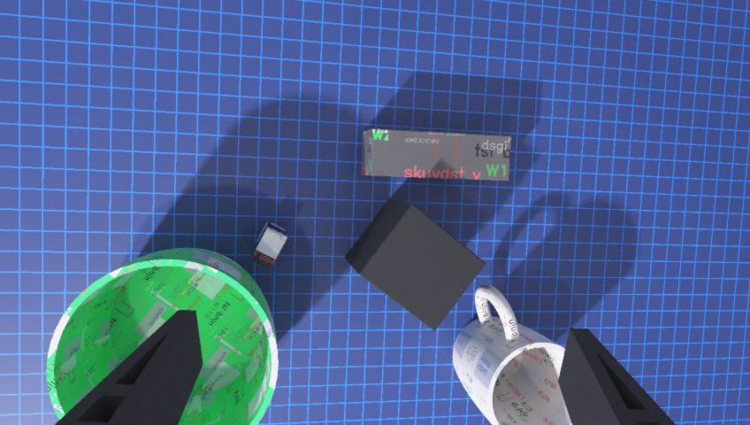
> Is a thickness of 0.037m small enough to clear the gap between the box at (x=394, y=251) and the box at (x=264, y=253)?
yes
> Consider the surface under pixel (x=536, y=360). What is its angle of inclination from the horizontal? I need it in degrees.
84°
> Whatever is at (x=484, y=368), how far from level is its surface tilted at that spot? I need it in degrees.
90°
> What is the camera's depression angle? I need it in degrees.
78°
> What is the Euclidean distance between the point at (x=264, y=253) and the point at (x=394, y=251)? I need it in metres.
0.089m
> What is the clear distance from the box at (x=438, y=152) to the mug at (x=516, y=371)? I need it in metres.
0.078m
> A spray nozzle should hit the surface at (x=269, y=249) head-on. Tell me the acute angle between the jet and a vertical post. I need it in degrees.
0°
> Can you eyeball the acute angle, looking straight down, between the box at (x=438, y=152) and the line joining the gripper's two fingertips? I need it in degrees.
0°
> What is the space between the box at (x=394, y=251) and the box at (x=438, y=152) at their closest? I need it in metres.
0.018m
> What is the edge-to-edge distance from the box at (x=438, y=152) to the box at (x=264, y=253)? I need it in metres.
0.073m
